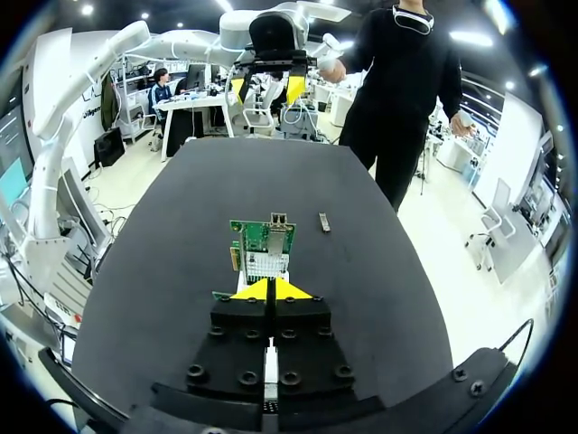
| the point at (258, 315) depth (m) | 0.071 |
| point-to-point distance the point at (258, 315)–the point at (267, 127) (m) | 2.590 |
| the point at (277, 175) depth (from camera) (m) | 0.520 |
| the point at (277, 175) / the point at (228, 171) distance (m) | 0.141 |
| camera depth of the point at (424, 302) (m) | 0.246 |
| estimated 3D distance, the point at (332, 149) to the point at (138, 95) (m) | 3.604 |
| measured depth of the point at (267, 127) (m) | 2.384 |
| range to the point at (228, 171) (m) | 0.527 |
